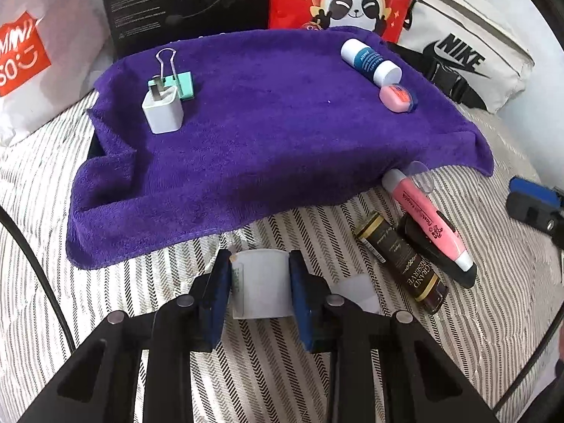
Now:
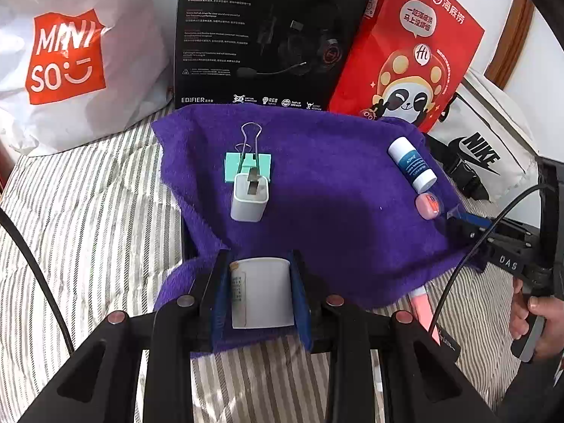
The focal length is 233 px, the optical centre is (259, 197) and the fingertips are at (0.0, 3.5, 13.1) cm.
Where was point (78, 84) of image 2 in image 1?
[30, 68]
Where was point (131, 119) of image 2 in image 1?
[83, 87]
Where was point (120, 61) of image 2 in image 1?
[58, 41]
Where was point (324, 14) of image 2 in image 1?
out of view
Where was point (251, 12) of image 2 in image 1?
out of view
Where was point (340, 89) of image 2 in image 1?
[273, 10]
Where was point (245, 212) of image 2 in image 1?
[160, 122]
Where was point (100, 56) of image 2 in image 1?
[39, 41]
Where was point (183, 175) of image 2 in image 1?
[102, 104]
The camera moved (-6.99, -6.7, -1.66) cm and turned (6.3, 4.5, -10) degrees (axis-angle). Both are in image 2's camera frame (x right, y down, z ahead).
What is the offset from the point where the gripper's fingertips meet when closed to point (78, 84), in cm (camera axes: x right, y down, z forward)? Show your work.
Same point in image 1: (30, 68)
Lens distortion: too large to triangulate
Estimated depth ≈ 13.5 cm
Right of the camera ≈ -15.3 cm
Down from the camera ≈ -9.6 cm
Offset = (right, down, depth) − fingertips = (-15.3, -9.6, 13.5) − (0.0, 3.5, 13.1) = (-15.3, -13.1, 0.4) cm
Between the fingers? no
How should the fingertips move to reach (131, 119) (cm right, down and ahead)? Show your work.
Same point in image 1: (83, 87)
Lens distortion: too large to triangulate
Estimated depth ≈ 22.6 cm
Right of the camera ≈ -14.6 cm
Down from the camera ≈ -8.9 cm
Offset = (right, down, depth) − fingertips = (-14.6, -8.9, 22.6) − (0.0, 3.5, 13.1) = (-14.6, -12.4, 9.5) cm
Between the fingers? no
